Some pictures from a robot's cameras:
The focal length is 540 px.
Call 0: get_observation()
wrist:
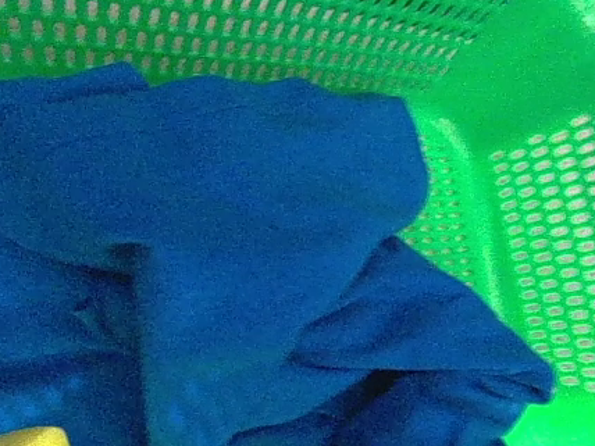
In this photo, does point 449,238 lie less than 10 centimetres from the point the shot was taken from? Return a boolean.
false
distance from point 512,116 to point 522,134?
1.1 centimetres
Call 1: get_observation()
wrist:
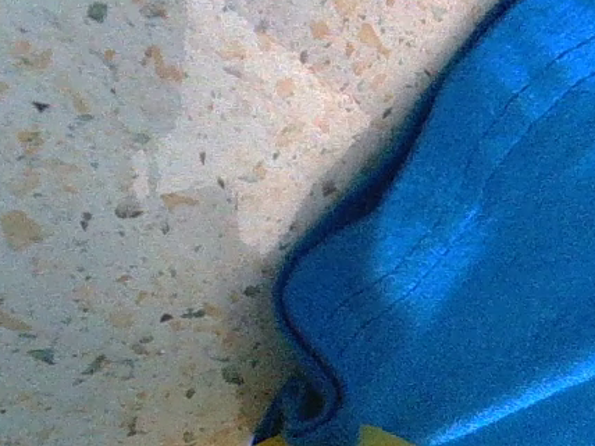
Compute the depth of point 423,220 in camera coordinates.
8.7 centimetres
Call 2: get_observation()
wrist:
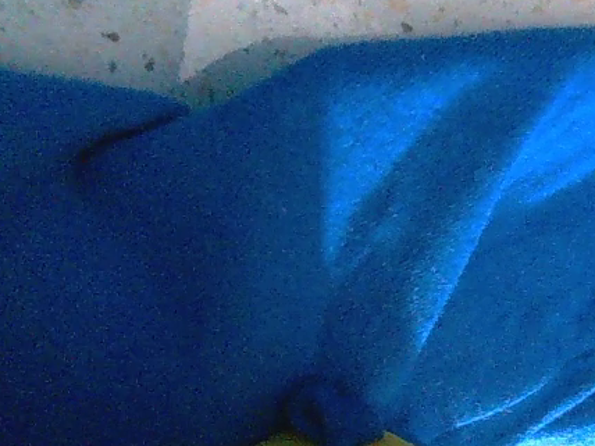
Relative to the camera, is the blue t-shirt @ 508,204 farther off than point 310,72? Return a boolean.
true
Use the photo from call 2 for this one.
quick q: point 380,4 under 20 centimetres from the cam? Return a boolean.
true
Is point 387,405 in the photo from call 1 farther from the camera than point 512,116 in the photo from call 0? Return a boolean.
false
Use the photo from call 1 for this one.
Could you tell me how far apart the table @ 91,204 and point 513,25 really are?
6.8 centimetres
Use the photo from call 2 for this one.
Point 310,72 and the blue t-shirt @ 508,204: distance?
5.0 centimetres
